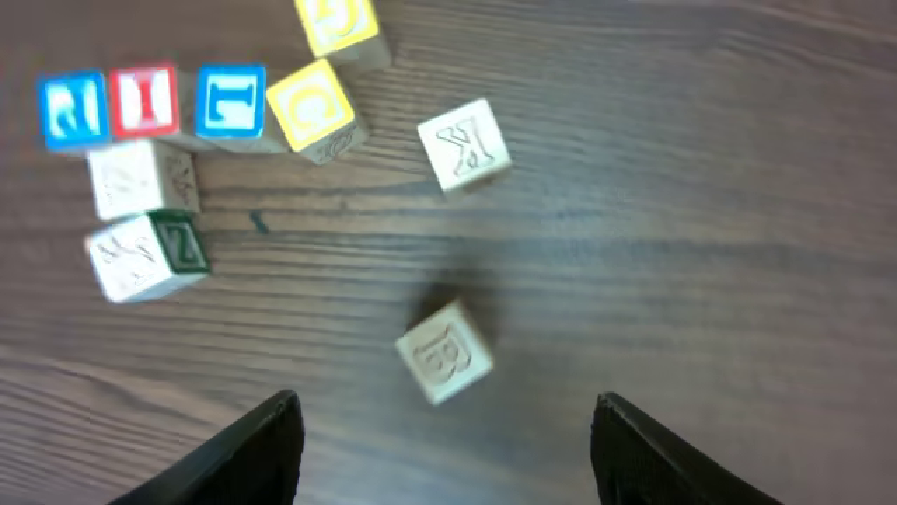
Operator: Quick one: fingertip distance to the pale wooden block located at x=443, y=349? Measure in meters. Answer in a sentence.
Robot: The pale wooden block located at x=443, y=349 sits 0.086m from the gripper's fingertips.
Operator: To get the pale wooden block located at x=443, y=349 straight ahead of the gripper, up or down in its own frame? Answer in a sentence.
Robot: In gripper coordinates, pointing straight at the pale wooden block located at x=443, y=349 requires the gripper to move down.
